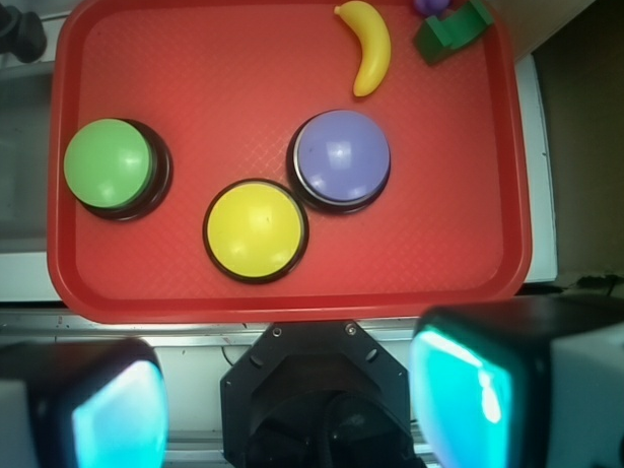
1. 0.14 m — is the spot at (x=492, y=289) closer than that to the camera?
No.
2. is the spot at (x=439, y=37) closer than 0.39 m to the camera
Yes.
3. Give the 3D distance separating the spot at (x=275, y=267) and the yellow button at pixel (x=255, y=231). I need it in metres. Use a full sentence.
In the real scene, the spot at (x=275, y=267) and the yellow button at pixel (x=255, y=231) are separated by 0.030 m, point to point.
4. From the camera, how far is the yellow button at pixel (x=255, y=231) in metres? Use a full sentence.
The distance between the lens and the yellow button at pixel (x=255, y=231) is 0.242 m.
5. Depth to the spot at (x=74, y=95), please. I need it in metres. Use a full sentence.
The distance from the camera to the spot at (x=74, y=95) is 0.266 m.
